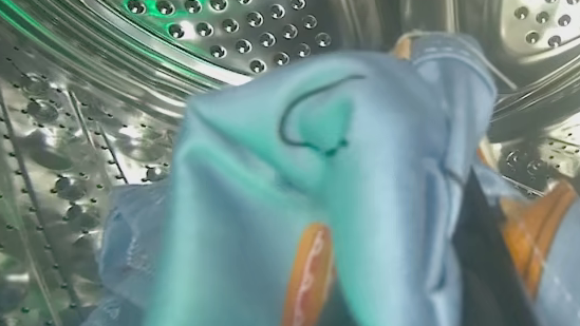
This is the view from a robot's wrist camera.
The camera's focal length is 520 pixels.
### What depth would a depth sensor at the camera report for the point at 539,102? No need to be exact. Spell it out.
thirty-four centimetres

### What depth would a depth sensor at the camera report for the point at 105,63? No need to be exact. Spell it out.
thirty-six centimetres

### What depth would a depth sensor at the camera report for the point at 3,293? No need to be exact. Spell it out.
twenty-six centimetres

### What depth would a depth sensor at the camera report for the point at 530,62? No need to be exact. Spell it out.
thirty-three centimetres

### What depth would a depth sensor at the camera report for the point at 547,43? No need to be exact. Spell it out.
thirty-two centimetres

### What depth would a depth sensor at the camera report for the point at 548,103? No need to be exact. Spell it out.
thirty-four centimetres

